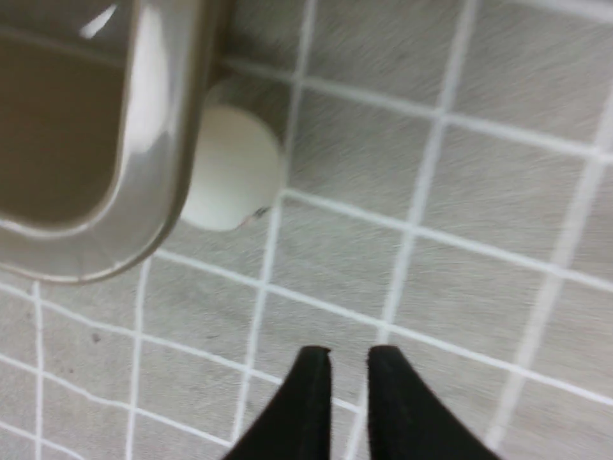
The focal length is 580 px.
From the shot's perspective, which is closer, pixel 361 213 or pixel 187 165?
pixel 187 165

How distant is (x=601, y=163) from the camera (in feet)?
0.575

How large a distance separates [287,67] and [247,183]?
44 millimetres

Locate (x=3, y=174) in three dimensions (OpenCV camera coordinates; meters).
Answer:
(-0.077, -0.014, 0.151)

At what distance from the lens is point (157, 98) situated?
4.50 inches

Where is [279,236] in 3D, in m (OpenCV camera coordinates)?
(-0.010, 0.002, 0.214)

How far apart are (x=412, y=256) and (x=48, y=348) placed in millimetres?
172

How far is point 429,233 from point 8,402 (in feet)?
0.725

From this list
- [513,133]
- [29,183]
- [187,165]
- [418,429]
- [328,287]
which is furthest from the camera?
[328,287]

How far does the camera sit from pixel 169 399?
25.5 cm

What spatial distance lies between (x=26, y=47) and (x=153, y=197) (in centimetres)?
12.8

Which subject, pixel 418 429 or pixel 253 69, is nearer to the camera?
pixel 418 429

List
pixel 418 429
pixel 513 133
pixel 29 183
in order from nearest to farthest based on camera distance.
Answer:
pixel 418 429 < pixel 29 183 < pixel 513 133

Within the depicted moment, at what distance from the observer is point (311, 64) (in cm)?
19.2

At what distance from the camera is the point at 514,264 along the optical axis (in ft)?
0.629

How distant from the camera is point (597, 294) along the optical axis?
18.7cm

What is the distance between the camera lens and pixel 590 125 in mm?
173

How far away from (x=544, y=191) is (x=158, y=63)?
0.127m

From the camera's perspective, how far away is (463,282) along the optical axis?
7.83 inches

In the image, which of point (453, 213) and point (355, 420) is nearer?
point (453, 213)

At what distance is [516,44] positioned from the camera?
0.565ft

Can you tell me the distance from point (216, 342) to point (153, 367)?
0.035 meters

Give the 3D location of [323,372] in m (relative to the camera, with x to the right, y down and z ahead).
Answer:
(0.003, 0.025, 0.102)
